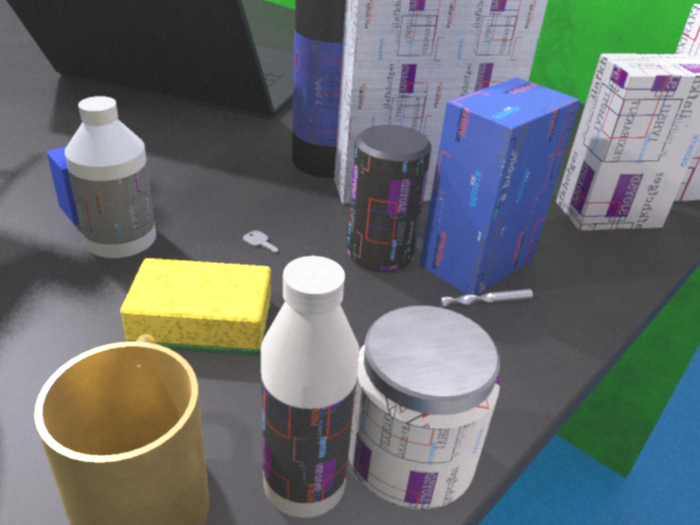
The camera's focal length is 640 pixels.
> Give me the direct distance from the key at 259,241 to the sponge at 199,306.
roughly 14.8 cm
> Say which is nearer to the lens: pixel 279,17 or the key at 259,241.
the key at 259,241
> Is it the case that pixel 371,425 is closer to the camera than pixel 267,283? (yes/no)
yes
> So how far away from us is pixel 418,214 in this picture?
roughly 57.8 cm
> Work out how far pixel 507,254 is from the camera's viewpoint.
roughly 58.5 cm
> How far is the sponge at 199,306 from where the picture was taken?
roughly 48.6 cm
> From this vantage point, how far off is the bottle at 110,182?
roughly 54.4 cm
